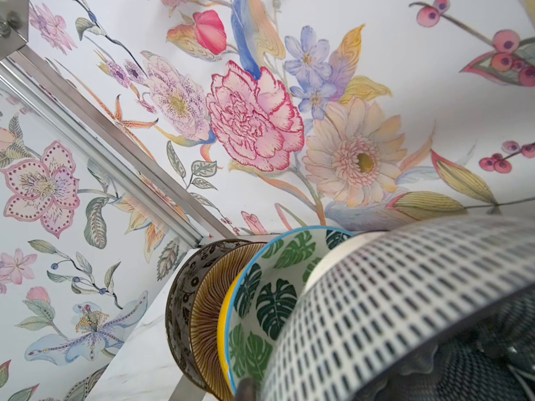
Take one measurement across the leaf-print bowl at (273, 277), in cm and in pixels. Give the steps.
Physical size: about 9.0 cm
Edges: (226, 367), (314, 226)
Size in pixels = sqrt((314 - 226)^2 + (367 - 226)^2) = 166 px
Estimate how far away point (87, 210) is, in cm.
67.9
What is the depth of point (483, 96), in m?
0.215
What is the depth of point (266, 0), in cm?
24.6
